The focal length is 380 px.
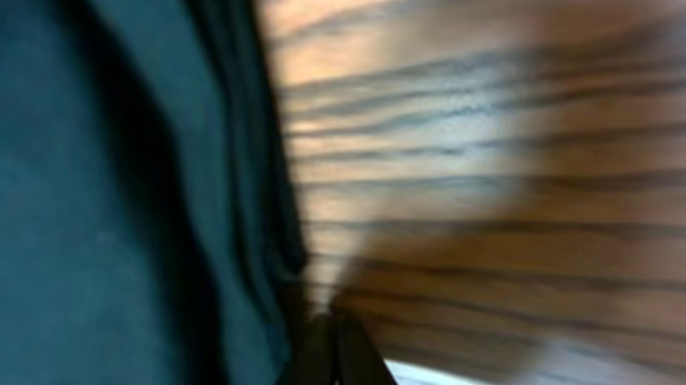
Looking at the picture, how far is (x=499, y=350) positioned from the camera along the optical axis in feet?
0.271

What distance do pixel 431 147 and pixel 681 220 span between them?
0.043 m

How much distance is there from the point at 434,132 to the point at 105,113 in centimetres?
8.6

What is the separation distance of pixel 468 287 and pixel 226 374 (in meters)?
0.079

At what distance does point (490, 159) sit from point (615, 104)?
0.021m

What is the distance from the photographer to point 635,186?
2.54 inches

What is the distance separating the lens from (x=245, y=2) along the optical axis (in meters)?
0.084

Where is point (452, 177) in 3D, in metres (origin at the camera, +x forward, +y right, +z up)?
(0.077, 0.022, 0.003)

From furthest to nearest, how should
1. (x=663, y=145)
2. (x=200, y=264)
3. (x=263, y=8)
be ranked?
(x=200, y=264), (x=263, y=8), (x=663, y=145)

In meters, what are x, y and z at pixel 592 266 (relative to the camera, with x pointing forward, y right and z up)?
(0.070, 0.046, -0.014)

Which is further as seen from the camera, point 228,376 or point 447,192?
point 228,376

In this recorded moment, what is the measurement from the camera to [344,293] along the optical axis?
9.5cm

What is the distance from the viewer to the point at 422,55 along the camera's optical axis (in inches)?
2.86

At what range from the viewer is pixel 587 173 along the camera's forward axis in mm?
67

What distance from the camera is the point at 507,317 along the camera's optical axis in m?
0.080

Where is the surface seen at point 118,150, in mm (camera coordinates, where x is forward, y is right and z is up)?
(103, -61, 12)

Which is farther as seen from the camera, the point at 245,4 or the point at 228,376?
the point at 228,376

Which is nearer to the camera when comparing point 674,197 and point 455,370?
point 674,197

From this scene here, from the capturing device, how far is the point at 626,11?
0.193 feet

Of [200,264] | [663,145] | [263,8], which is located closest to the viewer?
[663,145]

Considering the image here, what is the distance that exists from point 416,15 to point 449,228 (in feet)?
0.138

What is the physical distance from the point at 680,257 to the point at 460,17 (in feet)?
0.182

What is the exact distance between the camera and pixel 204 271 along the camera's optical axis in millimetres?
105
